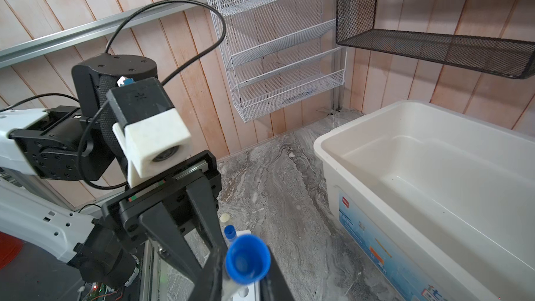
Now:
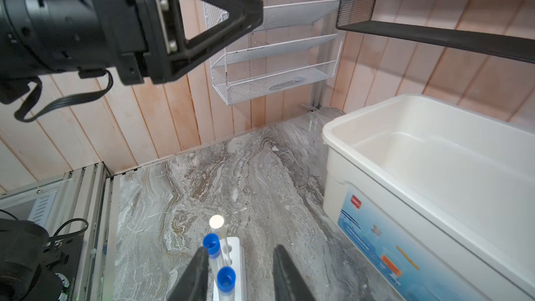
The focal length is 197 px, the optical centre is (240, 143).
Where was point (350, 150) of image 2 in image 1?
[332, 161]
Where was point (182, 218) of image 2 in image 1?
hidden
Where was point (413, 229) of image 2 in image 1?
[380, 223]
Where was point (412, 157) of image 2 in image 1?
[416, 158]
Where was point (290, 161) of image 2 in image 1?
[304, 165]
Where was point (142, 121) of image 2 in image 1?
hidden
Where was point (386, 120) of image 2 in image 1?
[382, 126]
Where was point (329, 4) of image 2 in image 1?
[327, 24]
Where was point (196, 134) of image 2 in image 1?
[225, 146]
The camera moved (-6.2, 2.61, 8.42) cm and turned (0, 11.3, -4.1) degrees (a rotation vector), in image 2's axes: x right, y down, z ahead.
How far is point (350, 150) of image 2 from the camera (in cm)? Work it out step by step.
In image 1: (332, 161)
Lens distortion: small
With the camera's turn undone = (332, 161) rotated by (0, -11.3, 4.1) degrees = (287, 165)
Parallax in x = 287 - 350 = -63 px
Pixels from centre = 287 - 240 = 47 px
Depth = (focal length * move right - pixels from centre * move ahead) / parallax = (197 * (-6.2) - 47 * 8.42) / (-63) = (-1221.4 - 395.74) / (-63) = -1617.14 / (-63) = 25.7 cm
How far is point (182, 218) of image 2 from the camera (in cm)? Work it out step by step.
In image 1: hidden, so can't triangulate
Depth by eye: about 39.7 cm
